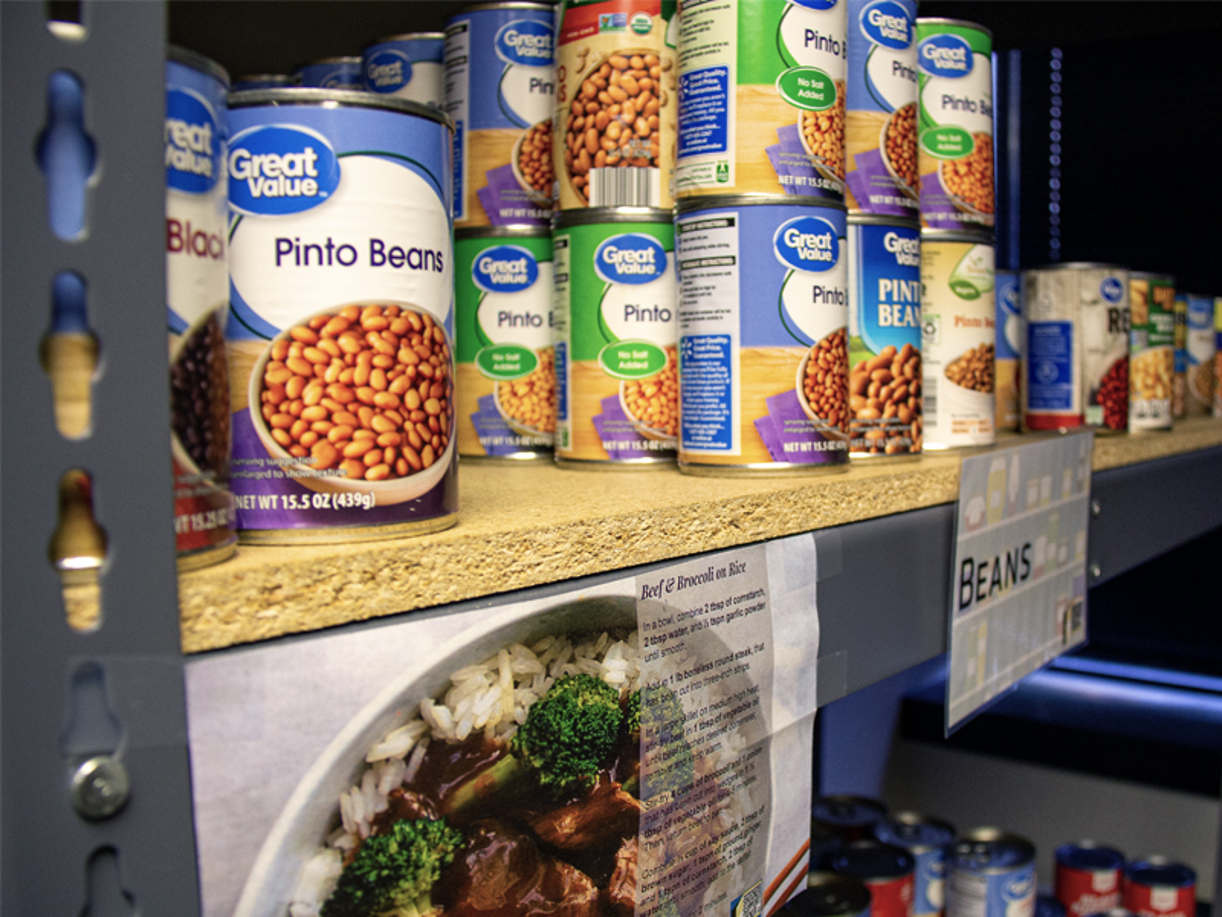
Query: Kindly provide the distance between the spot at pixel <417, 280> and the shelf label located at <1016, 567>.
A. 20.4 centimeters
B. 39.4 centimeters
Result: B.
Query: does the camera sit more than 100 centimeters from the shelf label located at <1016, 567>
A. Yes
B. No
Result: B.
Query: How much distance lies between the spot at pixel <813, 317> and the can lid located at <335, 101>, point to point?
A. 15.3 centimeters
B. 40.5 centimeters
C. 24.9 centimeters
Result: C.
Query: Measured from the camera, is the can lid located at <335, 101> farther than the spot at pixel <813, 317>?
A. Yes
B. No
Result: B.
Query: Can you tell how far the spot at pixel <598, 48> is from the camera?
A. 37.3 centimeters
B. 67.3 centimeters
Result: B.
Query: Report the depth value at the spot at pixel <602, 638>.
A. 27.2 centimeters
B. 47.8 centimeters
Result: B.
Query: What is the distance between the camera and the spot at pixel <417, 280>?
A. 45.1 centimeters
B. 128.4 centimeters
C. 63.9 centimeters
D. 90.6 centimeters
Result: A.
